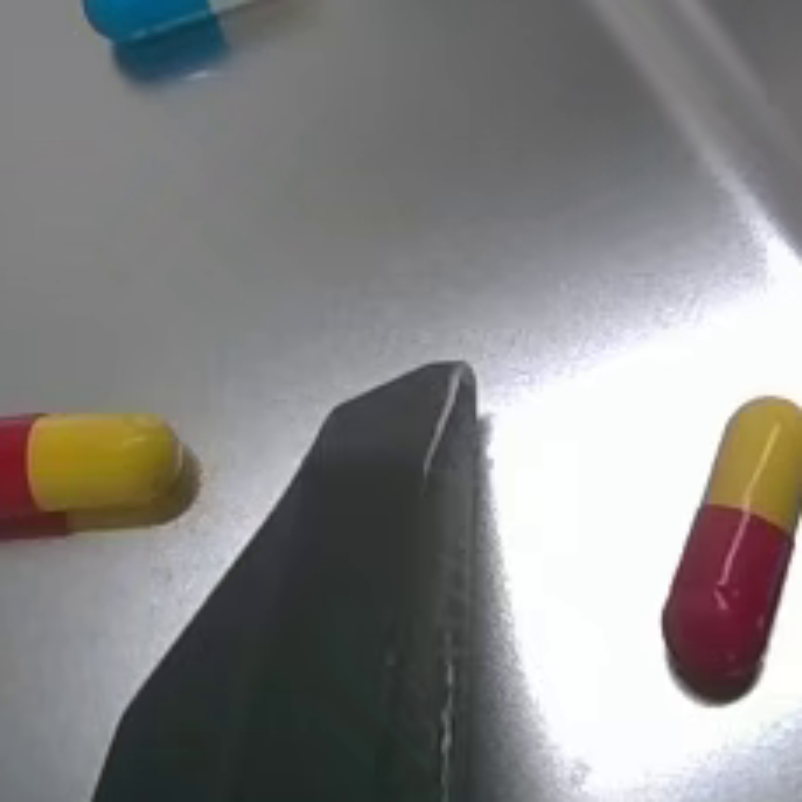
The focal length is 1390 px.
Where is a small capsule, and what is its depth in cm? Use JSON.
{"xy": [726, 590], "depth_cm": 9.4}
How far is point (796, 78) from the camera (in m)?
0.11
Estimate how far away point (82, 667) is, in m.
0.10
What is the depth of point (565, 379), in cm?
10.8
